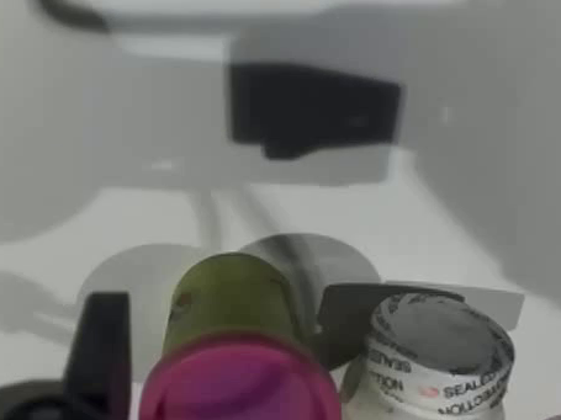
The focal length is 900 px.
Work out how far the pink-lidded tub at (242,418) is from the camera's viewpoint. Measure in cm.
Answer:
23.0
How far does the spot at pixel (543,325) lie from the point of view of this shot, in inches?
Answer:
11.1
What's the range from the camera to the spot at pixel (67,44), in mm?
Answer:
232
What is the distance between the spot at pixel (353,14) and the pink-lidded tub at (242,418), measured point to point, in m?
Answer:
0.107
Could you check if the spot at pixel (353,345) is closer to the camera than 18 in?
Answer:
Yes.
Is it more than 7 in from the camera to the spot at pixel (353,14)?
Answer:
Yes.
